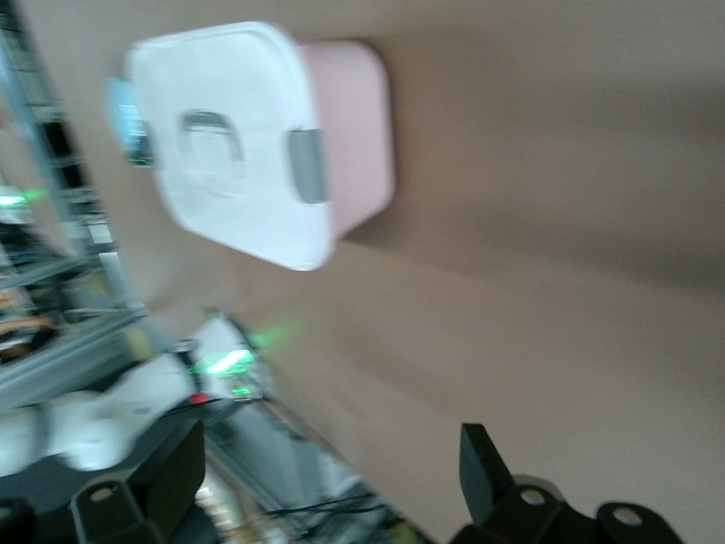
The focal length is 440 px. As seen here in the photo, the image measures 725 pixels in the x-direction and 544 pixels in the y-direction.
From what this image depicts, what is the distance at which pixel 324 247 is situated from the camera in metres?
0.442

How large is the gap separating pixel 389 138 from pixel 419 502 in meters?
0.640

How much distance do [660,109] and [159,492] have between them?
387 mm

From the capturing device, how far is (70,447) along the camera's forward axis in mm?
686

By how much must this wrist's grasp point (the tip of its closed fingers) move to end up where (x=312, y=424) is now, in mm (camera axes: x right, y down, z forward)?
(-105, 268, 788)

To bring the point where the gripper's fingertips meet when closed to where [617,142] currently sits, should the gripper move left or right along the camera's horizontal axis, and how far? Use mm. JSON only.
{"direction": "right", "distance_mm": 213}

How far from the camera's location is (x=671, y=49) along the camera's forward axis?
303 mm

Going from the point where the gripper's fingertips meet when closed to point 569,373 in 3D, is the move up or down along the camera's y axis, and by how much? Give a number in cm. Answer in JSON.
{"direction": "down", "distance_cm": 4.7}

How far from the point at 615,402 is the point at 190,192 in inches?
21.45

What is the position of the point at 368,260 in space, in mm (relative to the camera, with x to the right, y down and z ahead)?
(5, -19, 607)

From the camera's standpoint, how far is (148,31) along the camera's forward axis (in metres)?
0.745

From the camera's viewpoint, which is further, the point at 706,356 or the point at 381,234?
the point at 381,234

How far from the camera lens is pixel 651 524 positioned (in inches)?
3.66

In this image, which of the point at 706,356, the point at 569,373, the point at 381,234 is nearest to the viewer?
the point at 706,356

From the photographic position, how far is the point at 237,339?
3.309ft

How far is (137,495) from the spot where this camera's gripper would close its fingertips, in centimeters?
7.0

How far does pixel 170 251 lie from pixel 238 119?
758 mm

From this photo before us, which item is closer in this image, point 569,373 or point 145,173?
point 569,373

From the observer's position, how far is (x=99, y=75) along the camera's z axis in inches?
37.38

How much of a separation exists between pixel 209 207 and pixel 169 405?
0.502m

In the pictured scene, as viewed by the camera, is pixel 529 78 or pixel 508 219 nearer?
pixel 529 78

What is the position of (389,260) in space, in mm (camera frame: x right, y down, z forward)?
(31, -18, 581)

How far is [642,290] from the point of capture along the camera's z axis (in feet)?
1.252

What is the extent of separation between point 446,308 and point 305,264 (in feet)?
0.635

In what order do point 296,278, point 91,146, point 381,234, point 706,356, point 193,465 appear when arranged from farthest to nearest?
point 91,146 > point 296,278 > point 381,234 > point 706,356 > point 193,465

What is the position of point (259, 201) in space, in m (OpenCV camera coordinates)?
(-0.111, -0.077, 0.463)

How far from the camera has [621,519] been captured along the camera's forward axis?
95 millimetres
